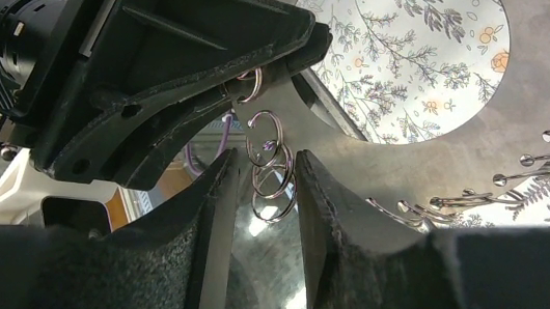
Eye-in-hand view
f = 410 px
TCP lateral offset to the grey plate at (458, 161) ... 6.7 cm right
